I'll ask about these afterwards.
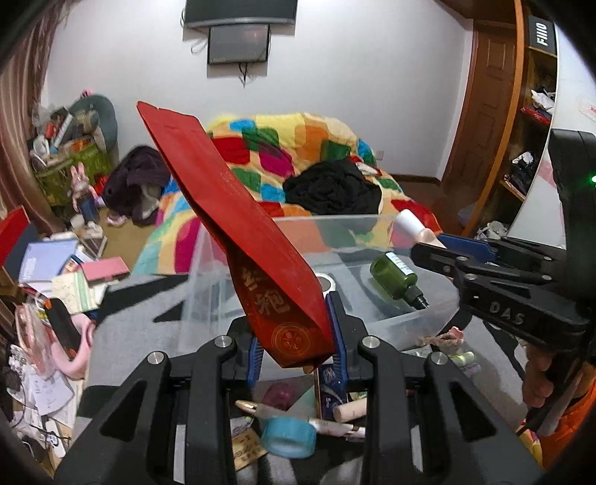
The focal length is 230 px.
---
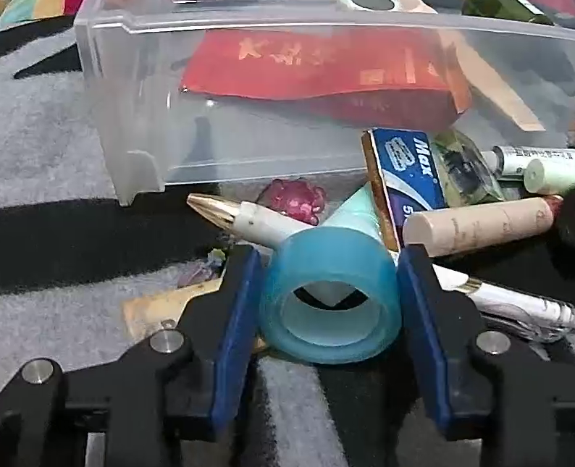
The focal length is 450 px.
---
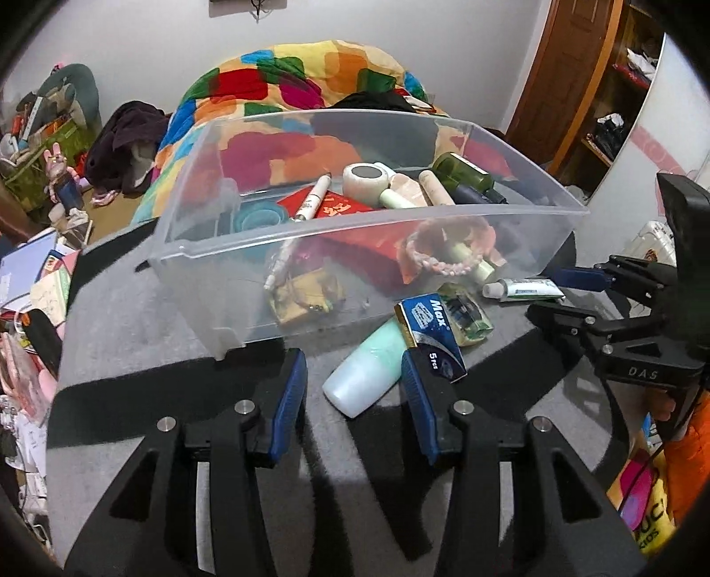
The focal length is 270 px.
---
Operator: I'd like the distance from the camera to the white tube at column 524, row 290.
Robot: 6.4 inches.
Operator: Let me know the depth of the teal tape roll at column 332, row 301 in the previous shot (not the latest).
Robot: 5.4 inches.
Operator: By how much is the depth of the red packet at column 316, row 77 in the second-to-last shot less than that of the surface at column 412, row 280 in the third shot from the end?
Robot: 4.4 inches.
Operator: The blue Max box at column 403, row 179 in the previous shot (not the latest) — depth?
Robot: 5.8 inches.
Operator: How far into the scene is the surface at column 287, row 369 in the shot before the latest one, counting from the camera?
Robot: 5.1 inches.
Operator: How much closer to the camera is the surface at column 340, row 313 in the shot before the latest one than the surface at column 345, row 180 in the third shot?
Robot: 3.0 inches.
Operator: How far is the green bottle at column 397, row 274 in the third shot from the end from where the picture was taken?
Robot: 9.8 inches.
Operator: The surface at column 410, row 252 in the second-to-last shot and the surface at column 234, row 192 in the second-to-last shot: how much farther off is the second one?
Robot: 2.0 inches.
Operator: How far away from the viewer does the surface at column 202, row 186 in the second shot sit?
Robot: 6.5 inches.
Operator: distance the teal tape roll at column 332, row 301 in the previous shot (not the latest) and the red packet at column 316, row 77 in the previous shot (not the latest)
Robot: 2.7 inches.
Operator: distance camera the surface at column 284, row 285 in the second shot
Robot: 4.5 inches.
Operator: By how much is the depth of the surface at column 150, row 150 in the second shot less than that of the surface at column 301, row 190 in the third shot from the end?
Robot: 20.8 inches.
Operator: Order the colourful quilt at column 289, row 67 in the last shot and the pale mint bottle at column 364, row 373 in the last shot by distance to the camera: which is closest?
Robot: The pale mint bottle.
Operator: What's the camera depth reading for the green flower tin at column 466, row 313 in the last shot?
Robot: 5.6 inches.
